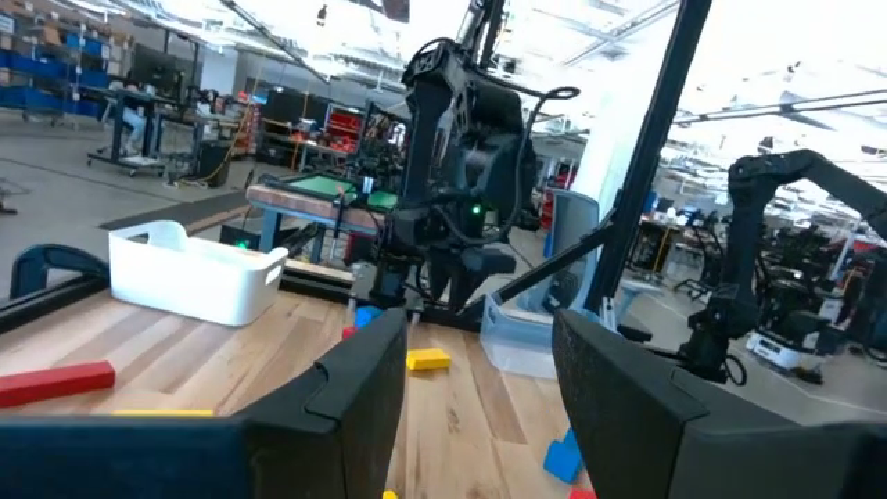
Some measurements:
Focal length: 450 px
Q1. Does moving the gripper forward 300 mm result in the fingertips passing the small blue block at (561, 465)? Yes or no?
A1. yes

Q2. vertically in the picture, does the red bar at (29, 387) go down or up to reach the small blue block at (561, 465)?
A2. down

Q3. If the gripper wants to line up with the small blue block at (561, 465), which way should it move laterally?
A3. right

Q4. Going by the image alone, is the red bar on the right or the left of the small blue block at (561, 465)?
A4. left

